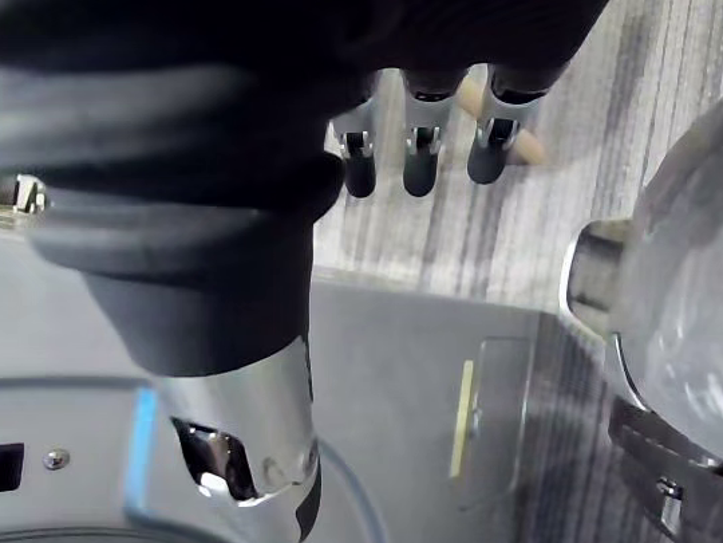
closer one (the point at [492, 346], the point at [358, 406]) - the point at [358, 406]
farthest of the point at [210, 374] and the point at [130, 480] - the point at [130, 480]
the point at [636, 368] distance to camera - 0.109 m
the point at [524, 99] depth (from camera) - 0.131 m
